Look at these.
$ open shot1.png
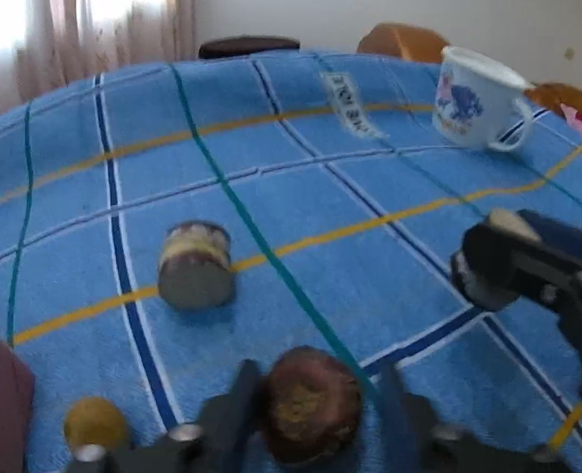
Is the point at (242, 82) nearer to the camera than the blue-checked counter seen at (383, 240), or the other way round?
the blue-checked counter seen at (383, 240)
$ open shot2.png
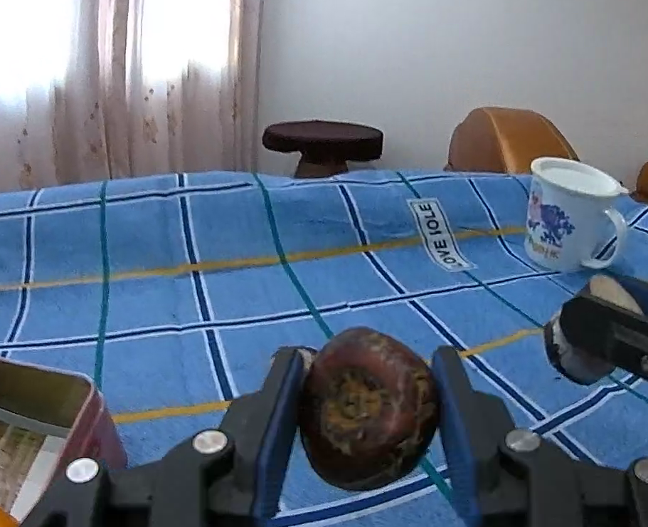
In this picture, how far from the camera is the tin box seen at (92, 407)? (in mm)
161 mm
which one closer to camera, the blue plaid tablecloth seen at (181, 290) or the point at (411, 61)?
the blue plaid tablecloth seen at (181, 290)
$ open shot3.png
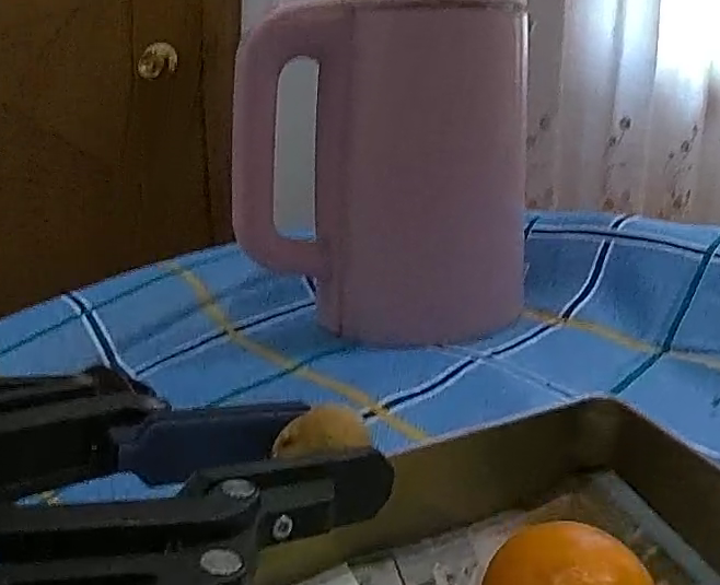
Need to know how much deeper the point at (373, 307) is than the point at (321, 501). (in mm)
269 mm
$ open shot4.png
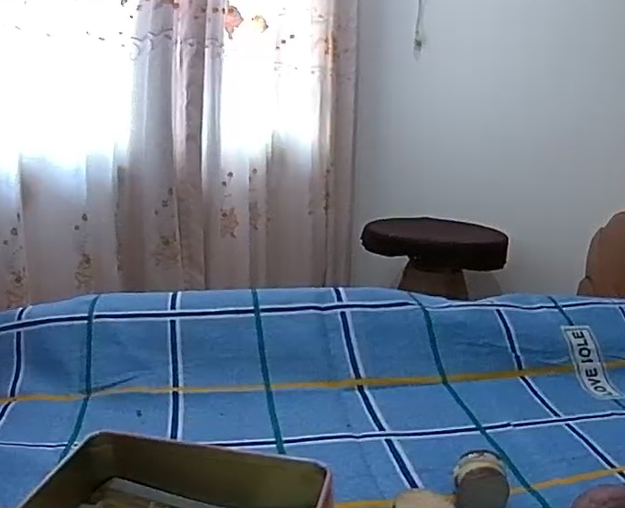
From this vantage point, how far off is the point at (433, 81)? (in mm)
2580 mm
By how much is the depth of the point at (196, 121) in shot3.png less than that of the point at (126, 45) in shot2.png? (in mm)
230 mm
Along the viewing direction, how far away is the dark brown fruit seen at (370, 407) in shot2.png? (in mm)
99 mm
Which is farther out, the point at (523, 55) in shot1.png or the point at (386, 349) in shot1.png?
the point at (523, 55) in shot1.png
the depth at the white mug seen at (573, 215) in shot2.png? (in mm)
360 mm
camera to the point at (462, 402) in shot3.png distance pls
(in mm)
330 mm
